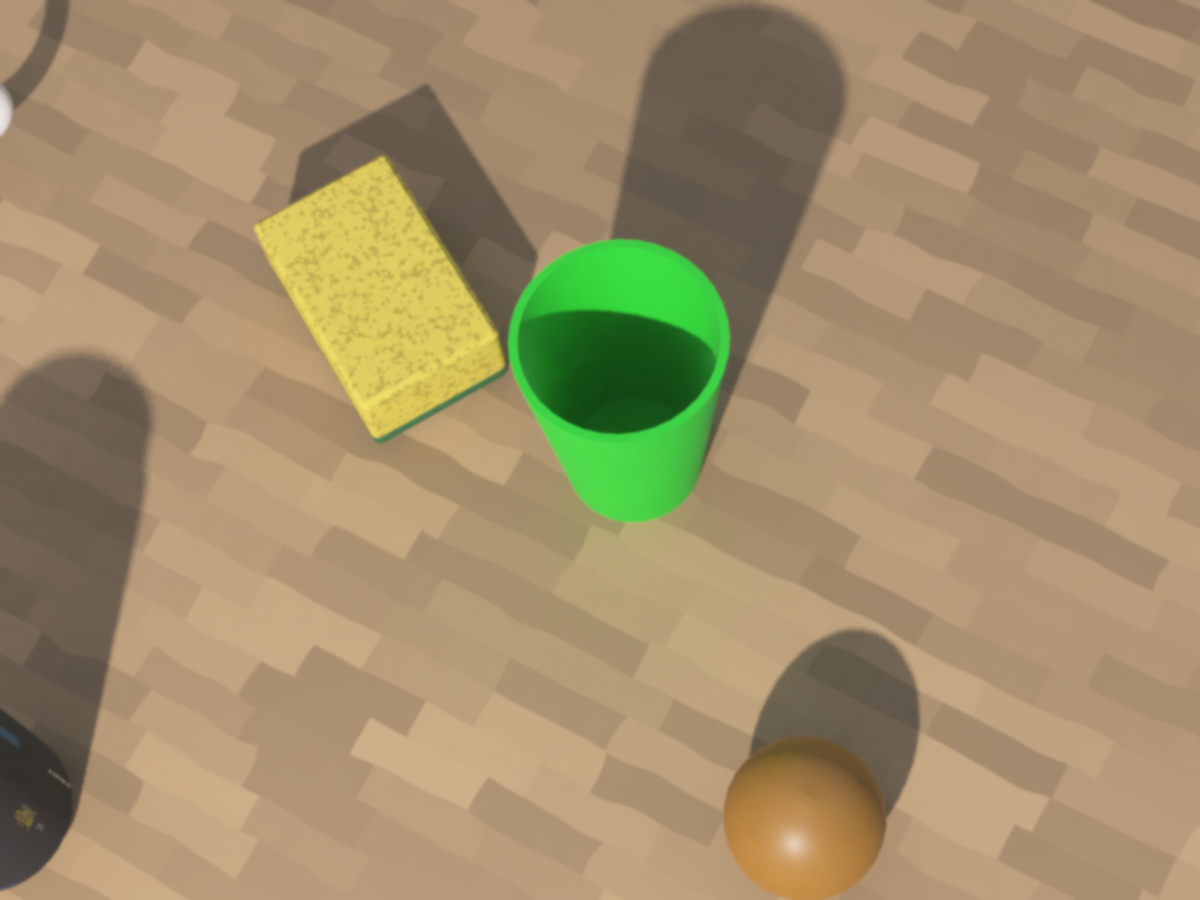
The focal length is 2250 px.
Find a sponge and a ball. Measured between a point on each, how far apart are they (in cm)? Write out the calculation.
Sponge: at (382, 298), depth ≈ 85.0 cm
Ball: at (804, 818), depth ≈ 75.5 cm
Offset in the image plane ≈ 23.5 cm
Depth offset = 85.0 - 75.5 = 9.5 cm
Total distance = sqrt(offset in the image plane^2 + depth offset^2) = sqrt(23.5^2 + 9.5^2) = 25.3 cm
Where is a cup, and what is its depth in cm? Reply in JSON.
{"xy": [622, 372], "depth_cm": 84.9}
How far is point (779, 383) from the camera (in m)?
0.871
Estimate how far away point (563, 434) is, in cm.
75.3
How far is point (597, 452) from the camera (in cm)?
75.9
